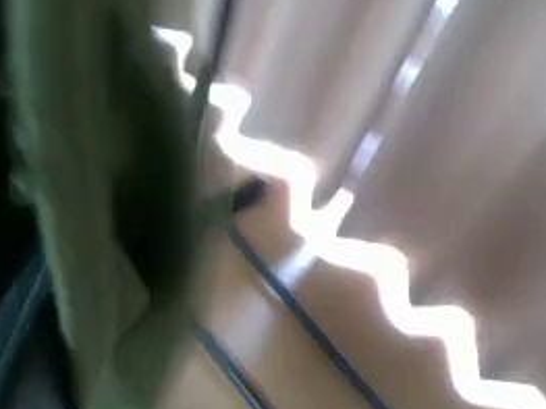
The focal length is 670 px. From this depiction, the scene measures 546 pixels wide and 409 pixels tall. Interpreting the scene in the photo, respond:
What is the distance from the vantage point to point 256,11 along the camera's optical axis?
3.471 ft

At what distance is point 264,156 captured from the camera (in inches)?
49.23

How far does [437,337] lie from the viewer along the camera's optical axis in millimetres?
1131

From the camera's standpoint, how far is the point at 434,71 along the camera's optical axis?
0.882 m

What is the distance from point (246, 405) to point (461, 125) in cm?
51.9

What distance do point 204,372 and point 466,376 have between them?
1.395 ft

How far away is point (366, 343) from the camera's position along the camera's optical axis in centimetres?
110.7

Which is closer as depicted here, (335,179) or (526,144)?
(526,144)

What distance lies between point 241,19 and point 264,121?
198mm

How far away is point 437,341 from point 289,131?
1.437ft

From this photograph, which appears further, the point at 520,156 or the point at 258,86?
the point at 258,86

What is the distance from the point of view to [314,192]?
122.9 cm

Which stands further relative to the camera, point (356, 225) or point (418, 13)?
point (356, 225)

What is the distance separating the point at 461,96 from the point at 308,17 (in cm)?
25.9

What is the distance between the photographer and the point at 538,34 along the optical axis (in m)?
0.759

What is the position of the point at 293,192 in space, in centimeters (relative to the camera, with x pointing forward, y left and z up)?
(123.2, -3.9, 2.4)

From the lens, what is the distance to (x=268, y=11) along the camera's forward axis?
40.97 inches

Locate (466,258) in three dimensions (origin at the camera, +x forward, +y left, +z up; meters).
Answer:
(1.076, -0.311, -0.086)

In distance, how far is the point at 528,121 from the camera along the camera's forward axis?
831mm

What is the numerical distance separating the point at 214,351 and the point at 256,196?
0.965 feet

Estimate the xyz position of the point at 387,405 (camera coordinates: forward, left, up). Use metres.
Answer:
(1.058, -0.179, -0.315)
